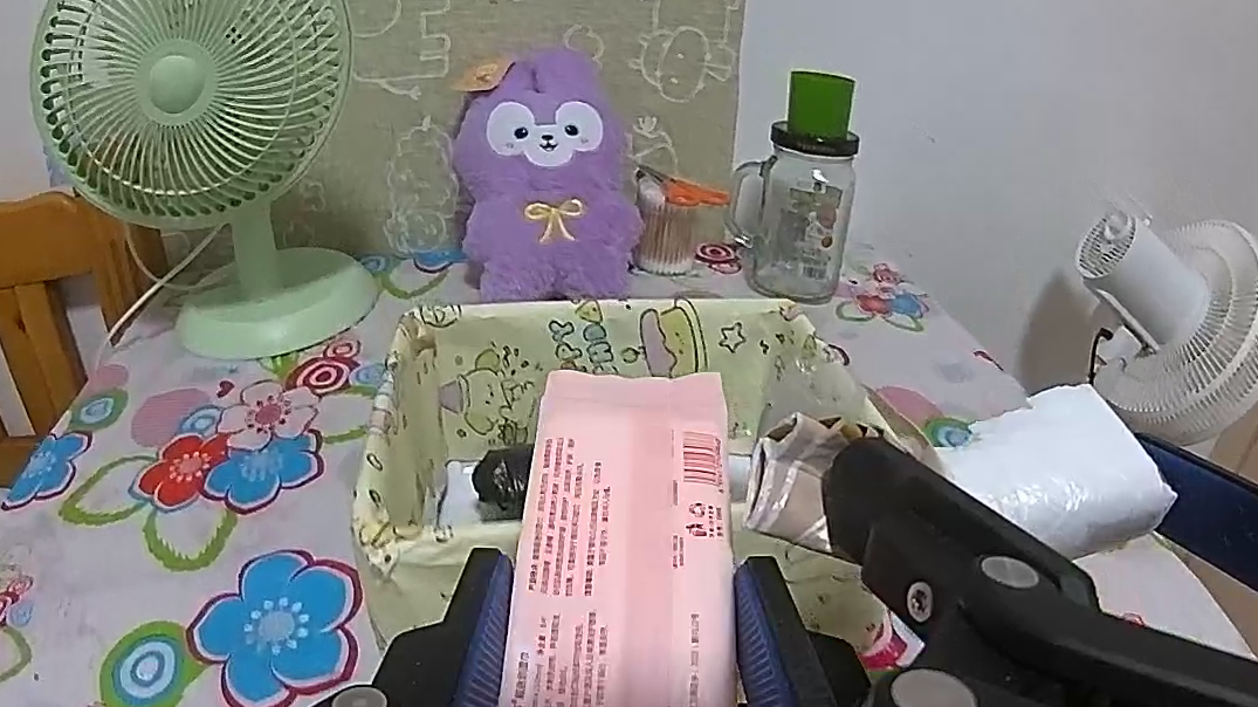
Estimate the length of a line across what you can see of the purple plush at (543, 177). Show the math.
True size ≈ 12.7 cm
Edge pixels: (468, 188), (627, 166)
Size in the image = √((627 - 468)² + (188 - 166)²) = 161 px
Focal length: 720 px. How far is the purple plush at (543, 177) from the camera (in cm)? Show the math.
Depth = focal length × true size / size in the image = 720 × 12.7 / 161 = 56.8 cm
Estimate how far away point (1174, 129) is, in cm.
71.0
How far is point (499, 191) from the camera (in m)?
0.53
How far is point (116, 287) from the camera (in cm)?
56.3
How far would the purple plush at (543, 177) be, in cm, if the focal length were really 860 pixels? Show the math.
Depth = focal length × true size / size in the image = 860 × 12.7 / 161 = 67.8 cm
